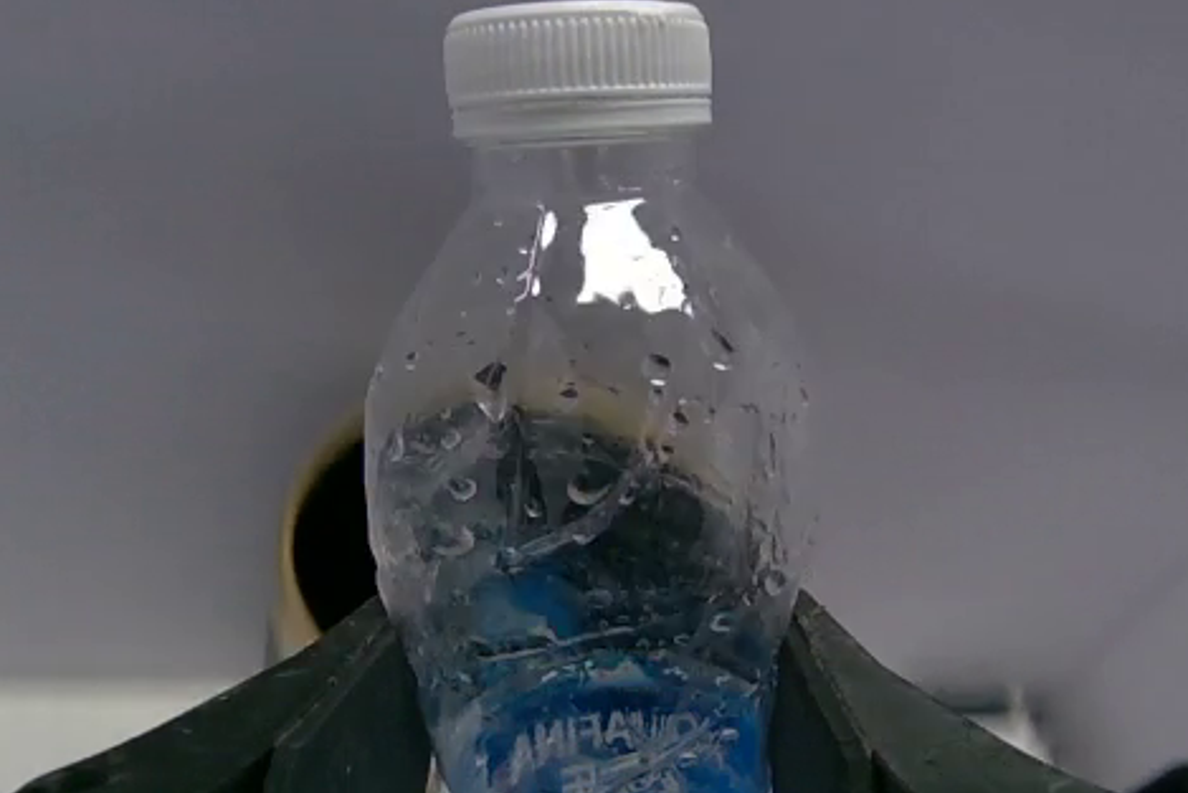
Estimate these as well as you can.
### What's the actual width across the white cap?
0.5 inches

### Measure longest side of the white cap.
1.1 inches

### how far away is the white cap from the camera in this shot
3.9 inches

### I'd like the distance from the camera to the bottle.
4.1 inches

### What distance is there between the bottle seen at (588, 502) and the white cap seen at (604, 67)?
1.7 inches

